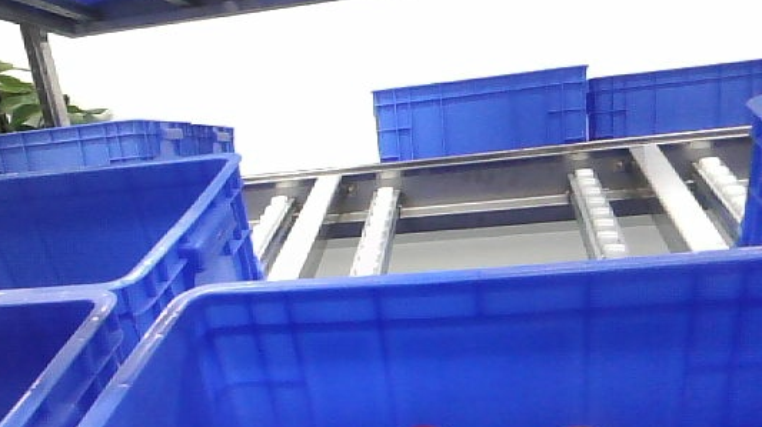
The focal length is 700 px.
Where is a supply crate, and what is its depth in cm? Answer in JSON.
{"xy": [516, 110], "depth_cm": 143.3}
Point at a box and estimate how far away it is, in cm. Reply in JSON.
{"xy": [107, 143], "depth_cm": 159.2}
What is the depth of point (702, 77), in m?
1.65
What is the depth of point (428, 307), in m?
0.48
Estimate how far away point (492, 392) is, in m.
0.51
